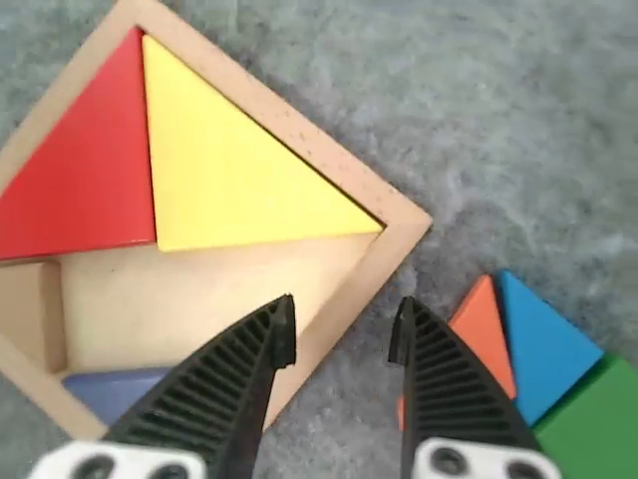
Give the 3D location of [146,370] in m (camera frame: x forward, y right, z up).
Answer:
(0.143, -0.058, -0.041)

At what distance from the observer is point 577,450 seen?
126 millimetres

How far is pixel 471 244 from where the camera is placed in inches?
5.51

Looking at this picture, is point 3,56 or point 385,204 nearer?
point 385,204

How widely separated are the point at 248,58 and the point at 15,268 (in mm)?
101

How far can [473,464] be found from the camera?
71 millimetres

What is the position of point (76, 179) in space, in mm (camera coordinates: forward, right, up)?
(142, -79, 19)

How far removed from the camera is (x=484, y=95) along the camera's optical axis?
142mm

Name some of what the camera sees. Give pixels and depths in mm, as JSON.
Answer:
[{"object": "blue triangle", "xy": [543, 340], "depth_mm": 130}, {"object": "orange triangle", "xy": [478, 330], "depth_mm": 132}, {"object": "square wooden tray", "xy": [300, 145], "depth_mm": 136}]

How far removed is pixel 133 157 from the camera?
0.460ft

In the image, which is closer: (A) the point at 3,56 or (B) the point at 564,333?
(B) the point at 564,333

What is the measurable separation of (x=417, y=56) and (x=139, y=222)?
0.102m

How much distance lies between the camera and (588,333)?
13.6cm

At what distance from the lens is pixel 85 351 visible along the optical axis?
0.482ft

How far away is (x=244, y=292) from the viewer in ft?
0.472

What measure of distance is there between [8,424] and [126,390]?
5.0 centimetres

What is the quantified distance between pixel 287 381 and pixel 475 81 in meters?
0.111
